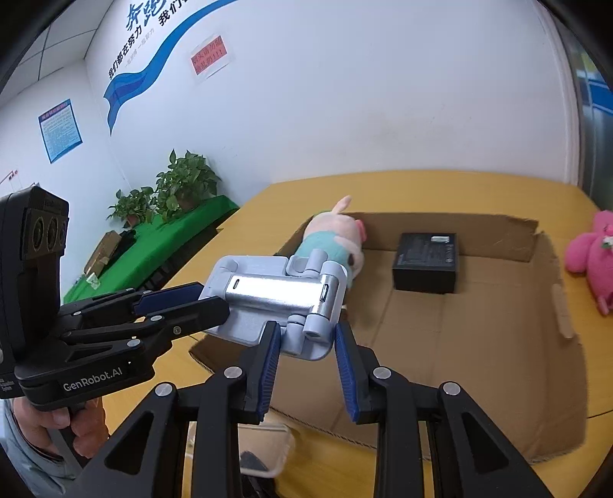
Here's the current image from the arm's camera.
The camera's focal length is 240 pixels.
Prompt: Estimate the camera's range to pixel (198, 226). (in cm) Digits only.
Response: 111.1

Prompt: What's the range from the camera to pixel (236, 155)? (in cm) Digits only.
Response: 102.1

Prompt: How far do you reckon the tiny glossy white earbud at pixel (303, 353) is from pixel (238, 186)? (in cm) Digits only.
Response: not in frame

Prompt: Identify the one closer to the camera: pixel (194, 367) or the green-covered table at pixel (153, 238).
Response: pixel (194, 367)

